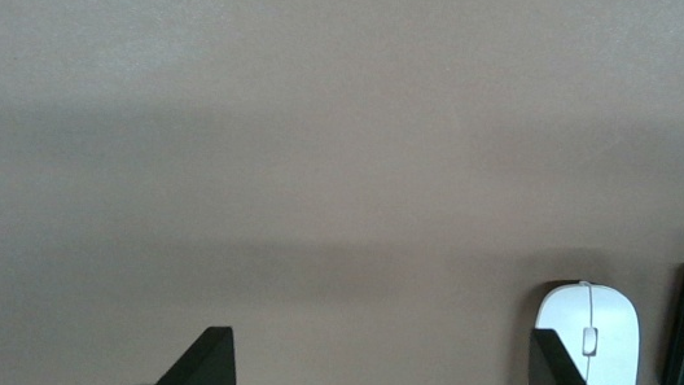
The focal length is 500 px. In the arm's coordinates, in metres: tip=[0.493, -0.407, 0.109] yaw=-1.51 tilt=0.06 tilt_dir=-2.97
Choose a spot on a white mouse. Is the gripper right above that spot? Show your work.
White mouse: pixel (595, 320)
Going straight down, the gripper lands at: (393, 250)
Offset right in the picture ~ 0.106 m
Offset up in the picture ~ -0.035 m
Picture right, in the arm's axes = (cos(yaw), sin(yaw)) = (cos(-1.51), sin(-1.51)) = (0.061, -0.998)
Picture up, in the arm's axes = (-sin(yaw), cos(yaw)) = (0.998, 0.061)
Move = offset right * picture right + offset up * picture up = 0.106 * (0.061, -0.998) + (-0.035) * (0.998, 0.061) = (-0.028, -0.108) m
Target = tip + move = (0.493, -0.407) + (-0.028, -0.108) = (0.465, -0.515) m
Distance to move = sqrt((-0.028)**2 + (-0.108)**2) = 0.112 m
Lined up (within 0.02 m)? 0.112 >= 0.02, so no
